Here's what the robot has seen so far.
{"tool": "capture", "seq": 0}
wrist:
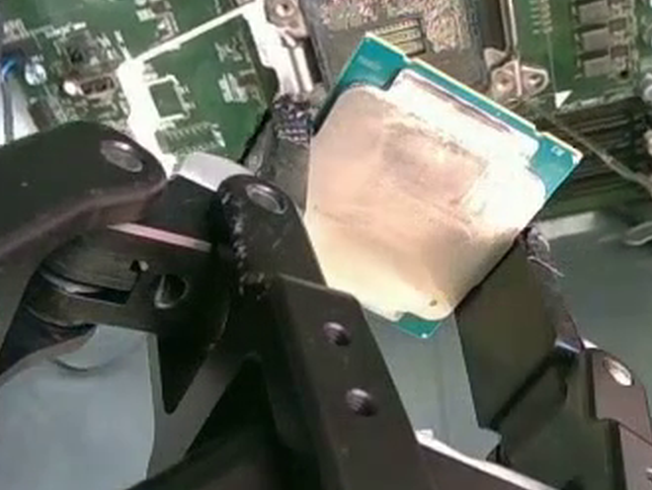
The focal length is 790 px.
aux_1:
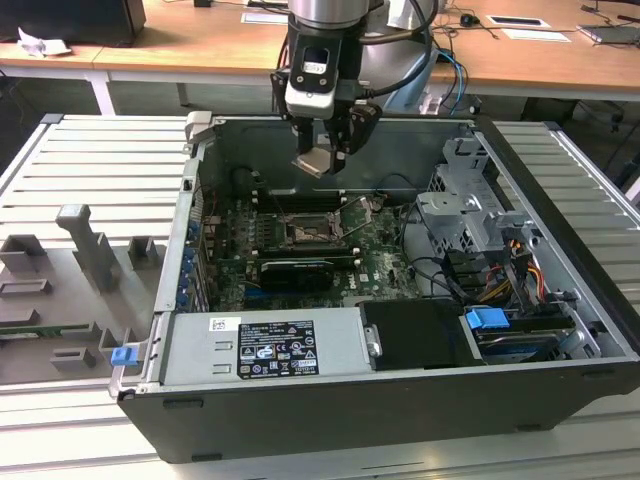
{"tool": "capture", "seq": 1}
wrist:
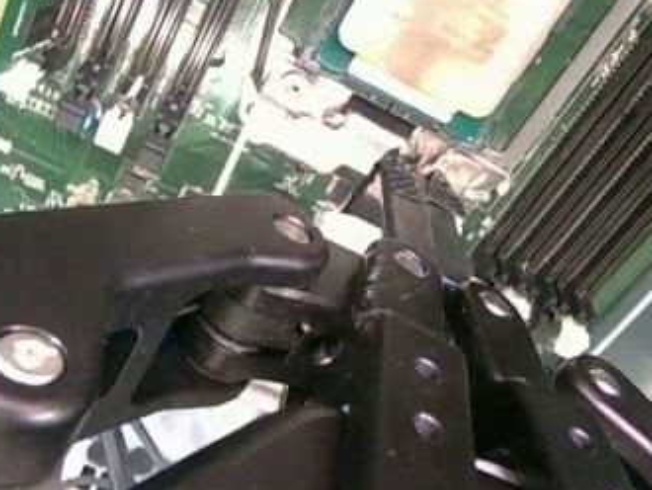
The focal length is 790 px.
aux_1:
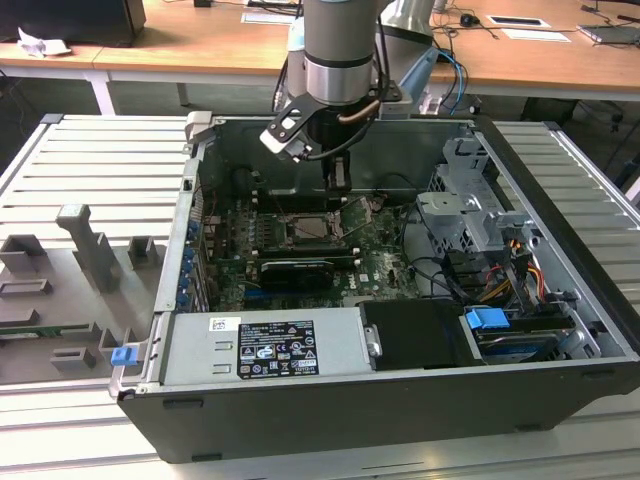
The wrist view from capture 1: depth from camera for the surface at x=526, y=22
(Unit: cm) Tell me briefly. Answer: The surface at x=526, y=22 sits 17.8 cm from the camera.
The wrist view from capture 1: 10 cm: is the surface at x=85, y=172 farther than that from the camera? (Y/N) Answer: Y.
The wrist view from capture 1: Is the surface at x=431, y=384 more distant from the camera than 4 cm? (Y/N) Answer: Y.
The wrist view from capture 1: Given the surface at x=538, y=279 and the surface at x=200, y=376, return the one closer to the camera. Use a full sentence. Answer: Of the surface at x=538, y=279 and the surface at x=200, y=376, the camera is closer to the surface at x=200, y=376.
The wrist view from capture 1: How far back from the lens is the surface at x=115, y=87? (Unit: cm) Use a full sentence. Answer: Looking through the camera, the surface at x=115, y=87 is about 19.1 cm away.
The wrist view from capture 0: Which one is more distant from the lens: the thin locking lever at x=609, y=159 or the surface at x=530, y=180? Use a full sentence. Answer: Between the surface at x=530, y=180 and the thin locking lever at x=609, y=159, the one that lies farther from the camera is the thin locking lever at x=609, y=159.
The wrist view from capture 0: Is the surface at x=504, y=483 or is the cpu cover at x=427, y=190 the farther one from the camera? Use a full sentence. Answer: Of the surface at x=504, y=483 and the cpu cover at x=427, y=190, the more distant from the viewpoint is the cpu cover at x=427, y=190.
